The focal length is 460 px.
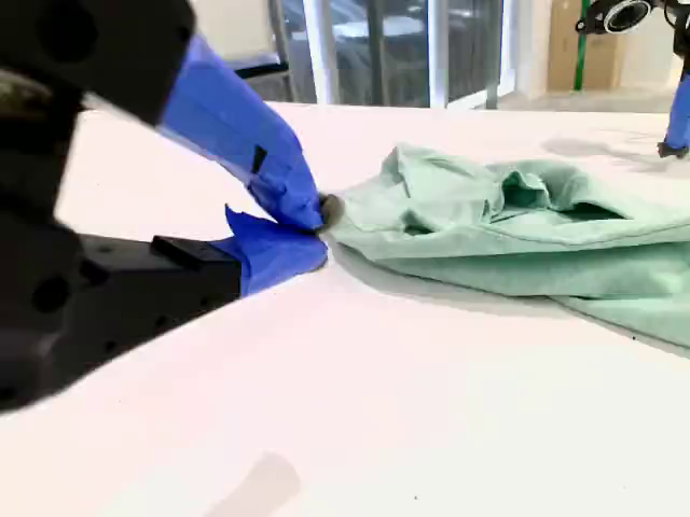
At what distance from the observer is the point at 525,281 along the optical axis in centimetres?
20.7

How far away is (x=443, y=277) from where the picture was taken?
0.23 m

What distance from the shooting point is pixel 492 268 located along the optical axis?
214 millimetres

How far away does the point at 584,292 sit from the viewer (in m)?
0.20

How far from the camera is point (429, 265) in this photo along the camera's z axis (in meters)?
0.23
